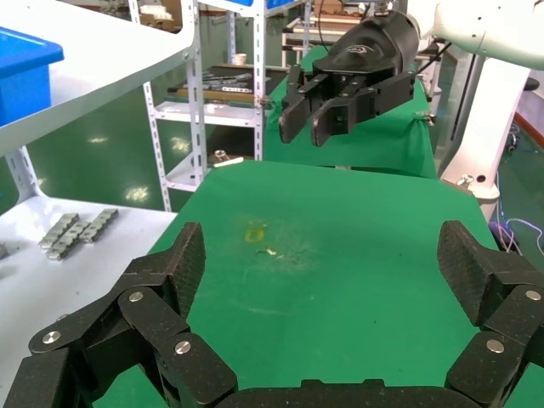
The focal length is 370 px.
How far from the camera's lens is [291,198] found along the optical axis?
77.2cm

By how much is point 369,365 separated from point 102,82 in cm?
48.3

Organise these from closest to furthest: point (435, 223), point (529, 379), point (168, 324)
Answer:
1. point (168, 324)
2. point (529, 379)
3. point (435, 223)

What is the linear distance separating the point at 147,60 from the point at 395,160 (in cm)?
106.3

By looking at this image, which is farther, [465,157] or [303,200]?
[465,157]

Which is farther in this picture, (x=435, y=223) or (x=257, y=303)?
(x=435, y=223)

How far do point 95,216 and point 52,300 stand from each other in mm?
259

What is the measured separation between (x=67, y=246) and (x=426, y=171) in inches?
44.01

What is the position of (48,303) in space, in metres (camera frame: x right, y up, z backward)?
(-0.399, -0.180, -0.681)

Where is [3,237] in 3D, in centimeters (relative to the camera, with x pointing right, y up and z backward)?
(-58.4, -7.4, -83.7)

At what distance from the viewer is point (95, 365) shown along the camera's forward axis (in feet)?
0.330

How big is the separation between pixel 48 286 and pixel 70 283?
0.038m

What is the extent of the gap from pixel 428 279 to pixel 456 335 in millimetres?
108

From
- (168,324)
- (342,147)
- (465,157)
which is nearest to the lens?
(168,324)

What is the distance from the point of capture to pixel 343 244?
2.134ft

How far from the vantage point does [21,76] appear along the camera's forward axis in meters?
0.349

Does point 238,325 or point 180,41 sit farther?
point 180,41

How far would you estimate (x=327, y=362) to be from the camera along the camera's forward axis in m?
0.456

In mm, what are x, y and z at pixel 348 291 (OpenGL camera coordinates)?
(116, -134, -555)

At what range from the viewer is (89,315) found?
10.4 centimetres

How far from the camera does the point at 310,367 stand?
1.476 feet

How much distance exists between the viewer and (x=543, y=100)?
3293 mm

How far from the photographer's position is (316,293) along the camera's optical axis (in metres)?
0.552
